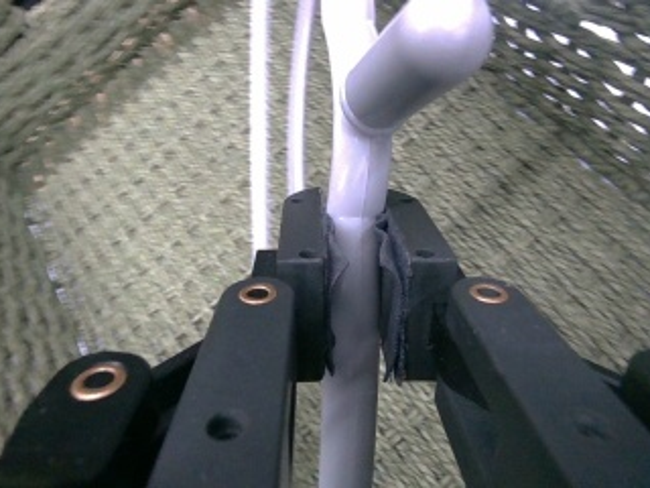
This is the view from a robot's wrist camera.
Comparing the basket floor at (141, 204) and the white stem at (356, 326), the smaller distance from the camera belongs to the white stem.
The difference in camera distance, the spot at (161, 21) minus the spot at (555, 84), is 104 mm.
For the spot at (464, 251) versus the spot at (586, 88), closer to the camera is the spot at (586, 88).
